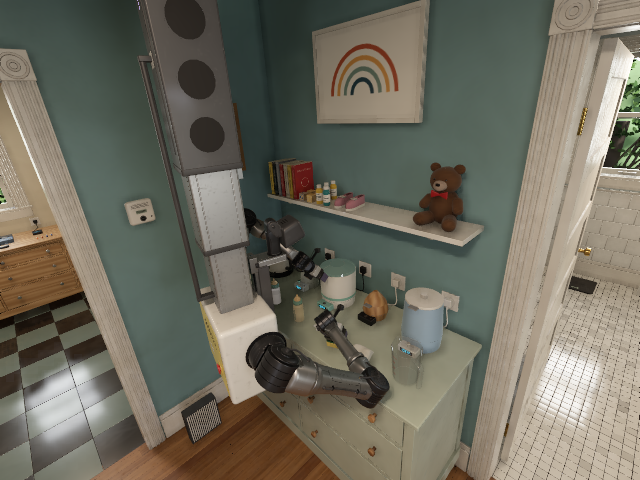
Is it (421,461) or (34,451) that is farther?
(34,451)

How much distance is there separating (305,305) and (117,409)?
166.4cm

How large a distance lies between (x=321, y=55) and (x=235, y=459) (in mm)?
2282

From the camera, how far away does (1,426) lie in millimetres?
2187

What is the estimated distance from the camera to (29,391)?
2459mm

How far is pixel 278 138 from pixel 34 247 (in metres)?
3.011

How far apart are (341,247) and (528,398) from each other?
4.721 feet

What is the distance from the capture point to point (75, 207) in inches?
55.68

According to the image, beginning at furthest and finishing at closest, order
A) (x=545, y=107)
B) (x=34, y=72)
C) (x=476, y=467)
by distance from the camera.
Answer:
(x=476, y=467) → (x=34, y=72) → (x=545, y=107)

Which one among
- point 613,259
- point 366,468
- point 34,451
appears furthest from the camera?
point 613,259

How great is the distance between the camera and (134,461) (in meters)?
1.913

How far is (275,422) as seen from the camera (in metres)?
2.095

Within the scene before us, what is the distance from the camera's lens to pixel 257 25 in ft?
5.947

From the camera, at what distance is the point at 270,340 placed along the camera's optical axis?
93.3 cm

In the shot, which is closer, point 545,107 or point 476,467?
point 545,107

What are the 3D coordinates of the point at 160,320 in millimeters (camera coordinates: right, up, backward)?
(-916, -463, -1833)

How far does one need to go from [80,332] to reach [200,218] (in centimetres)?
318.2

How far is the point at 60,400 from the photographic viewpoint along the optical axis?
2362 millimetres

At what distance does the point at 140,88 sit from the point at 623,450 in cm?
320.5

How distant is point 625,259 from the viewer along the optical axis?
10.613 feet

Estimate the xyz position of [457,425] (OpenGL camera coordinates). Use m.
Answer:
(0.689, -0.929, -1.598)

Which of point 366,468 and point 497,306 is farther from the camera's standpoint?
point 366,468

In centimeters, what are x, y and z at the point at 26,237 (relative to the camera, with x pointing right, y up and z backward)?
(-313.9, 2.7, -341.2)
